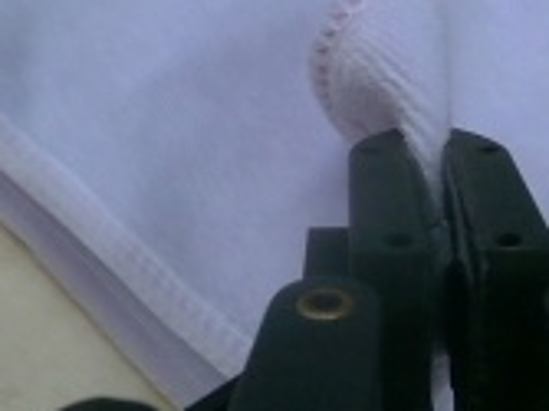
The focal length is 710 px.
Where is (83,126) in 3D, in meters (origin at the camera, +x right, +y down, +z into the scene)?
(-0.033, -0.014, 0.129)

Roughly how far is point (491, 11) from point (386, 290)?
106 mm

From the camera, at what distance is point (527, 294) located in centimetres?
7.6

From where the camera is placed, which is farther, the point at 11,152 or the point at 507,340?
the point at 11,152

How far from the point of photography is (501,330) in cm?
7.7

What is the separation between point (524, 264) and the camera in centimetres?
7.6

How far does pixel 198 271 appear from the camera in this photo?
12.0cm

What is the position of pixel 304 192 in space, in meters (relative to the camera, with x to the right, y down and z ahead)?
(0.006, -0.003, 0.140)

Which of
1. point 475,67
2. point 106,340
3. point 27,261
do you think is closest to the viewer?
point 106,340

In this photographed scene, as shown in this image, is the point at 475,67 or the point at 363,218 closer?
the point at 363,218

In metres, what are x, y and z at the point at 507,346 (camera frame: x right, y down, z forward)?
(0.026, 0.016, 0.077)

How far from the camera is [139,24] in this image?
14.9cm

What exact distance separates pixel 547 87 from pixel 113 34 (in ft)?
0.313

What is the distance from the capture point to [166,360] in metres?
0.113

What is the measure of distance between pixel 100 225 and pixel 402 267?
0.173 feet

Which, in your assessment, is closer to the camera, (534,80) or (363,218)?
(363,218)

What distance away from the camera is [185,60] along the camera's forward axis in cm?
14.8

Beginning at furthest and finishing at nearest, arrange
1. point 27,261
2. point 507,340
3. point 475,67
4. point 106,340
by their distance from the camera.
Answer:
point 475,67, point 27,261, point 106,340, point 507,340

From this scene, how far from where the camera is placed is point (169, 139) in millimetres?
135

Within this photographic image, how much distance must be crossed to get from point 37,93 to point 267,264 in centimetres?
5.0

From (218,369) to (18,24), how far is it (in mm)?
74

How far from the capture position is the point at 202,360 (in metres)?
0.113
